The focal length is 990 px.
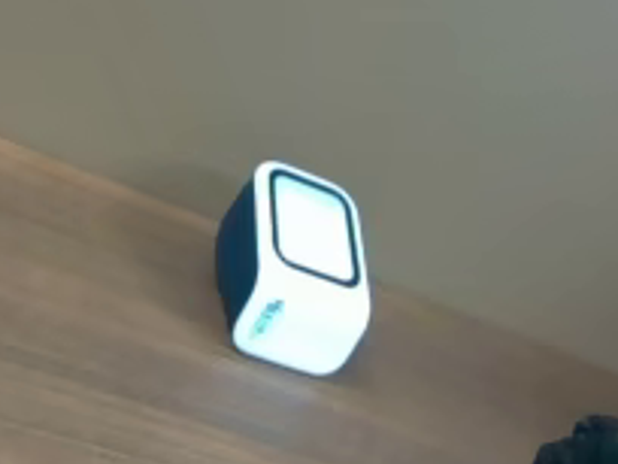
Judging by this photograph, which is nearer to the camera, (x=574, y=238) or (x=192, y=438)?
(x=192, y=438)

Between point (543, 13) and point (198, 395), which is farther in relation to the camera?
point (543, 13)

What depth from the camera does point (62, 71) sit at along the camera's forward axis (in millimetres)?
697

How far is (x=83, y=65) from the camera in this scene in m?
0.698

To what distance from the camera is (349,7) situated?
2.353ft

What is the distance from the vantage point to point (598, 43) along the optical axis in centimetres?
77.8

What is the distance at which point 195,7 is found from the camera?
0.691 meters

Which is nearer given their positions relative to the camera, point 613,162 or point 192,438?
point 192,438

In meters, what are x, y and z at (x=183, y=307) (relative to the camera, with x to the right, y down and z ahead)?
(-0.087, 0.052, 0.680)

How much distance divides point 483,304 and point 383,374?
193mm

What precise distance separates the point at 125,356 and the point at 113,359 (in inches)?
0.45

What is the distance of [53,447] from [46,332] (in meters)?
0.087

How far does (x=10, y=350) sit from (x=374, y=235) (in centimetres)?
37.8

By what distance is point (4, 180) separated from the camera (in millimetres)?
673

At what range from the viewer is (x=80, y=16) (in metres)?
0.676

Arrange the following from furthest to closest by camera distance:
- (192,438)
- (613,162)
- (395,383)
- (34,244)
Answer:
1. (613,162)
2. (395,383)
3. (34,244)
4. (192,438)

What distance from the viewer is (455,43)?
2.471 ft

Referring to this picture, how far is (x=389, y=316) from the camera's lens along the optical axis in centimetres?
83.6

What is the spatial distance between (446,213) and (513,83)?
0.124 meters

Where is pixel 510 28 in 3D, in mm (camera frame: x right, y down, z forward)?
(144, -150, 755)

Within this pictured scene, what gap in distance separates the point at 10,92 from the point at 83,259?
144 mm

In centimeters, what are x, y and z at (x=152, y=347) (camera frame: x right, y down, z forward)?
(-9.9, 7.3, 62.6)

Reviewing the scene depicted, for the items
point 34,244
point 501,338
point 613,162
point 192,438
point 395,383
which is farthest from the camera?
point 501,338
